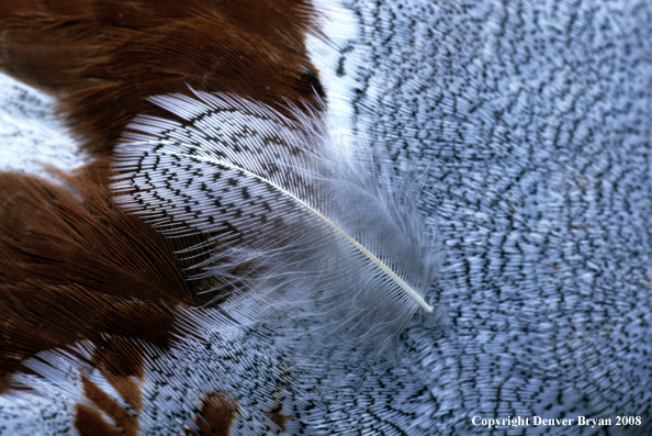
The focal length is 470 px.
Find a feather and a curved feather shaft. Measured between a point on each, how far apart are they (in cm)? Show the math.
Feather: at (282, 218), depth ≈ 8.0 cm
Curved feather shaft: at (332, 224), depth ≈ 8.1 cm
Offset across the image ≈ 0.8 cm
Depth offset = 8.1 - 8.0 = 0.1 cm
Total distance = √(offset across the image² + depth offset²) = √(0.8² + 0.1²) = 0.8 cm
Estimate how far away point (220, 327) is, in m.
0.082
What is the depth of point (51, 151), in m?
0.085
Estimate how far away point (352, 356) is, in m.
0.084
